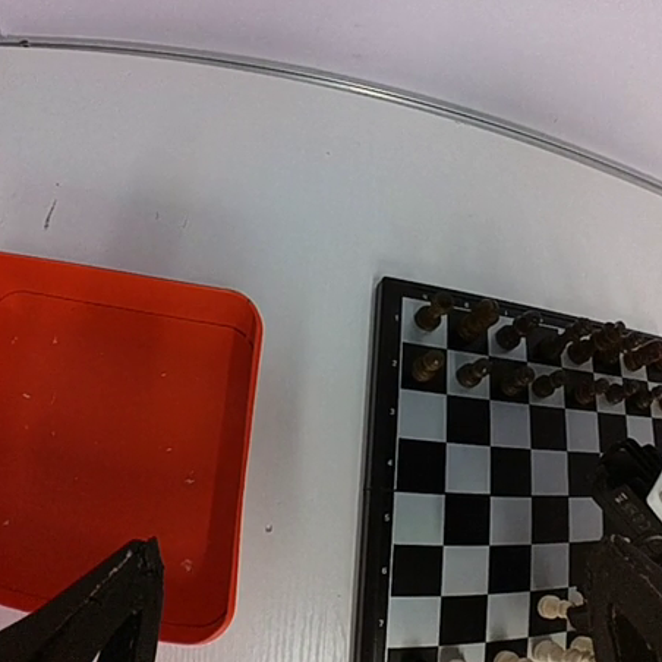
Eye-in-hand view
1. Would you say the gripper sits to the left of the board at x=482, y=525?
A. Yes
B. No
A. Yes
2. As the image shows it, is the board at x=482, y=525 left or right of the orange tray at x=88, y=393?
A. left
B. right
B. right
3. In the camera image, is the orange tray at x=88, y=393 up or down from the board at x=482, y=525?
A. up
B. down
A. up
